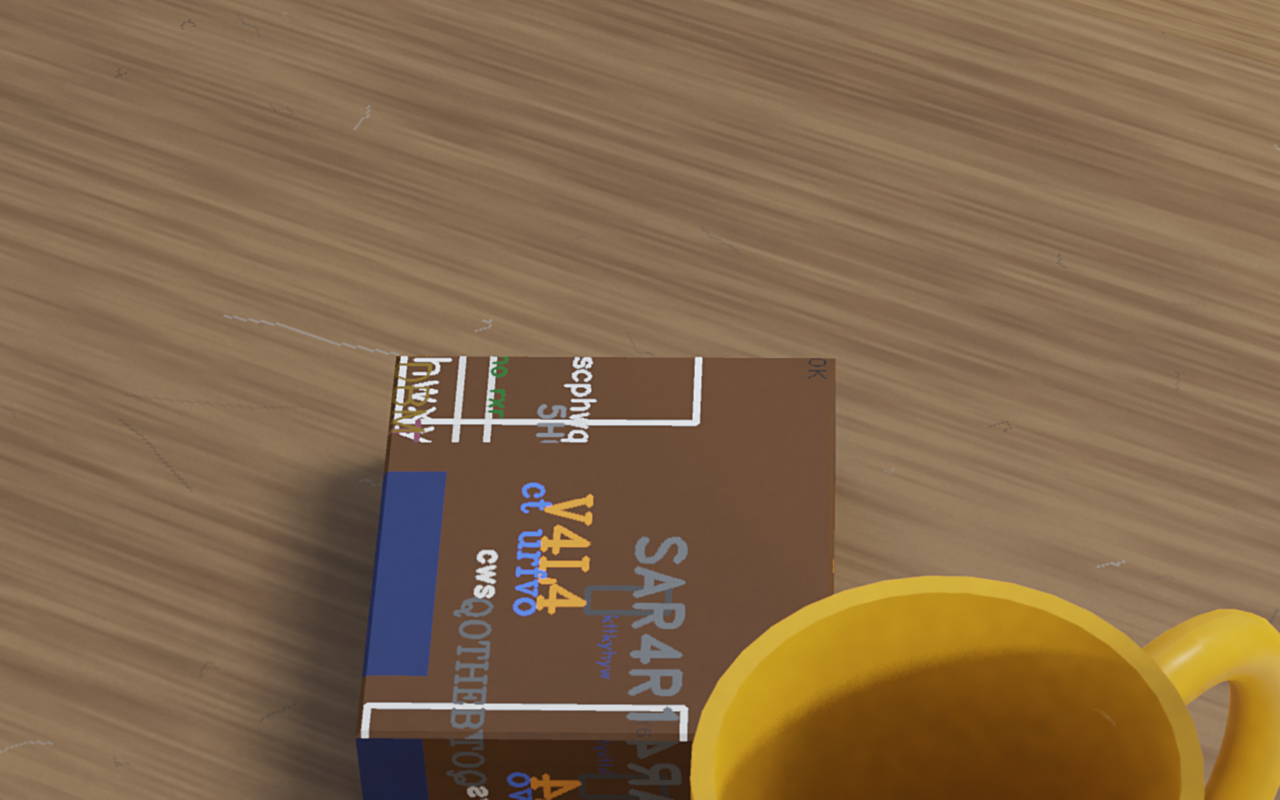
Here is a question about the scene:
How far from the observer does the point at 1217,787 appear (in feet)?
2.128

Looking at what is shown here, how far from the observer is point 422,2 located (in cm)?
83.5

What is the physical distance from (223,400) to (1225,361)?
0.173 meters

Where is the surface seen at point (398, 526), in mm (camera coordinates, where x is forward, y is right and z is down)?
(708, -39, 20)

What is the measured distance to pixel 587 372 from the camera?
73.0 centimetres

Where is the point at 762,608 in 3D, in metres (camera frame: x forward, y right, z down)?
(0.693, 0.019, 0.033)

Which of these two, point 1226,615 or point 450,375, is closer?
point 1226,615

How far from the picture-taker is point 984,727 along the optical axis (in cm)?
62.3

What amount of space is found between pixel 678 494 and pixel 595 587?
2.4 cm

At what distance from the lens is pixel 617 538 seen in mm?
705

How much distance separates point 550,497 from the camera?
711 mm

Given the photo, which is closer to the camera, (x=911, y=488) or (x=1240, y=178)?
(x=911, y=488)

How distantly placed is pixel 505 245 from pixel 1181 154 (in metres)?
0.124

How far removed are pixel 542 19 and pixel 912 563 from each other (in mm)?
152

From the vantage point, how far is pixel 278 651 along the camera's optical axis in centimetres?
72.4

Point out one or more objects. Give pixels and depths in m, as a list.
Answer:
- box [583, 565]: 0.701 m

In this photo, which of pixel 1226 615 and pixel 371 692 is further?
pixel 371 692

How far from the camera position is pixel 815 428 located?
72.0cm
